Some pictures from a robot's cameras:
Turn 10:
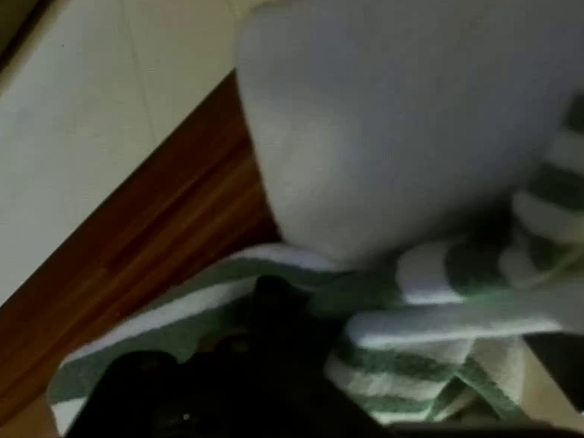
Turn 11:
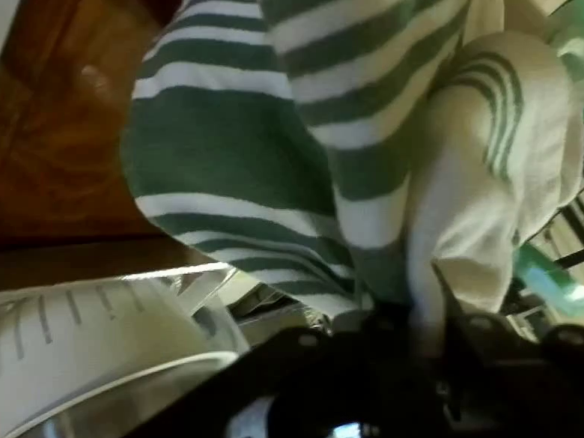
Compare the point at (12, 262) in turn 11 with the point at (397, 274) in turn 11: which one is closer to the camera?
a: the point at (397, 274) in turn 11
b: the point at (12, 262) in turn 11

a: the point at (397, 274) in turn 11

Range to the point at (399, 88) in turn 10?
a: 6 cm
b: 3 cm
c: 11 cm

c: 11 cm

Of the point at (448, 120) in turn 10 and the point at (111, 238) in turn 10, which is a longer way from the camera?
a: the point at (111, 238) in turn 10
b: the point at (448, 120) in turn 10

a: the point at (111, 238) in turn 10

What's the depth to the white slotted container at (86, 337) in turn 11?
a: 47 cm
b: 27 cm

a: 47 cm

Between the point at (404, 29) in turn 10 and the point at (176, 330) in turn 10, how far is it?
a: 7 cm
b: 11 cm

b: 11 cm

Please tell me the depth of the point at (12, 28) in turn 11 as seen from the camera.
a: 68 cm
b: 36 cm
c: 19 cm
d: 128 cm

b: 36 cm

